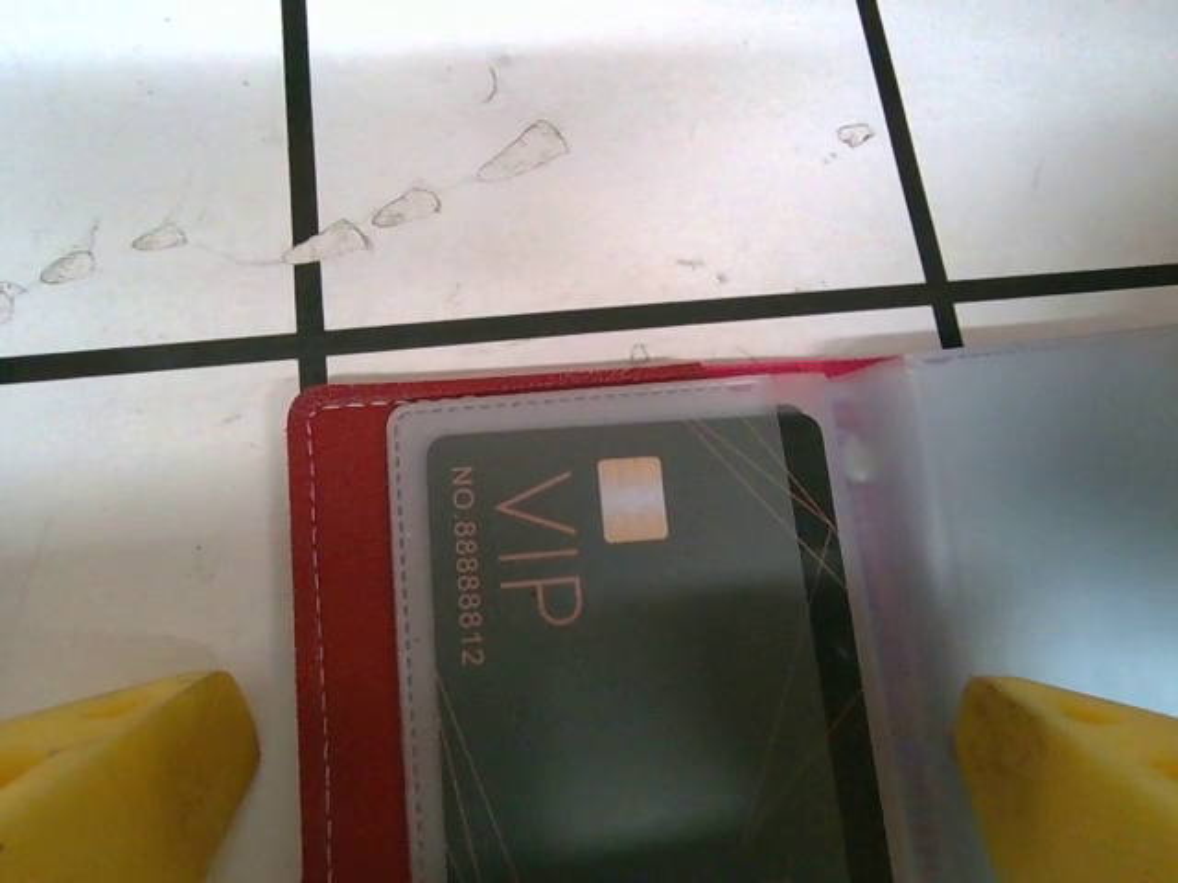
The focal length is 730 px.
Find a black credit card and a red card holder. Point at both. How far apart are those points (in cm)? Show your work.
Black credit card: at (652, 712), depth ≈ 9.0 cm
Red card holder: at (341, 532), depth ≈ 9.3 cm
Offset across the image ≈ 4.5 cm
Depth offset = 9.3 - 9.0 = 0.3 cm
Total distance = sqrt(offset across the image^2 + depth offset^2) = sqrt(4.5^2 + 0.3^2) = 4.5 cm
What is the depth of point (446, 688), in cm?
8.9
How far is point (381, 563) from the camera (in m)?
0.092
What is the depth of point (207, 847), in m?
0.088
